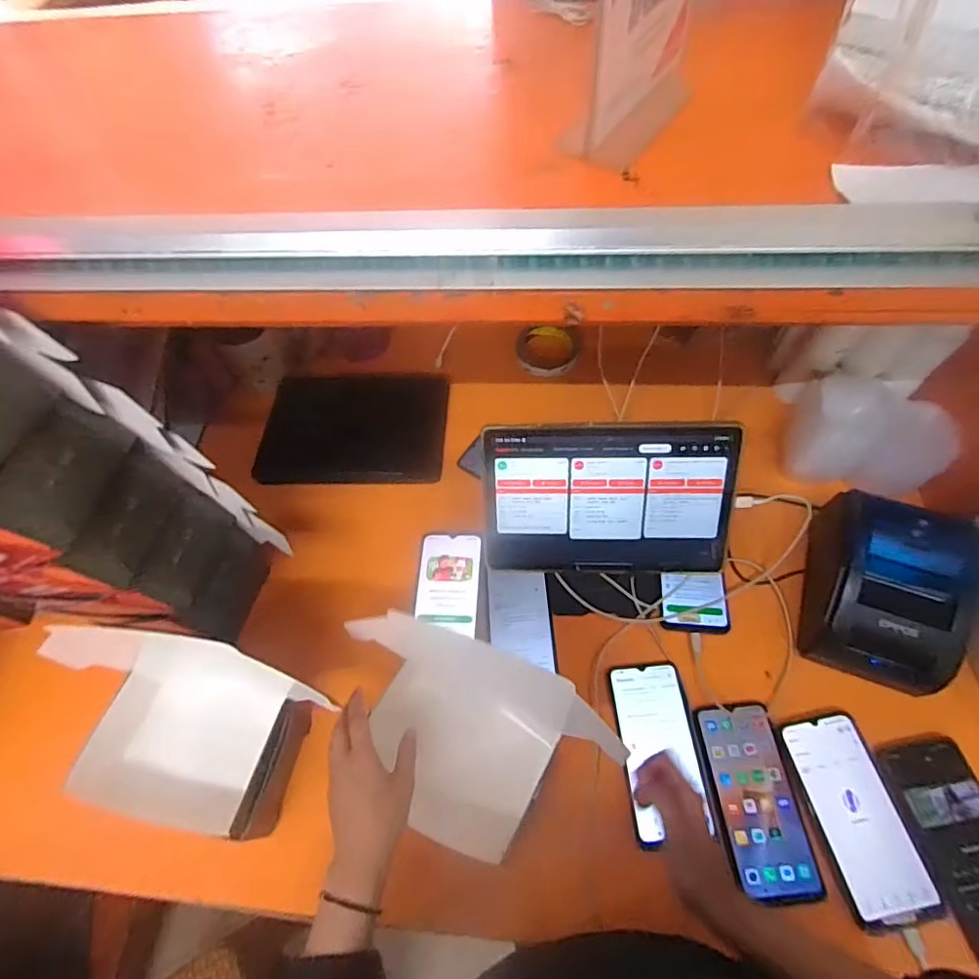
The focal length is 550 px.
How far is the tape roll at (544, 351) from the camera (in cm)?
82.7
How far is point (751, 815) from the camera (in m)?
0.52
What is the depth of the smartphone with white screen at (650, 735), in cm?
55.6
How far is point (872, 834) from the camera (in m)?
0.51
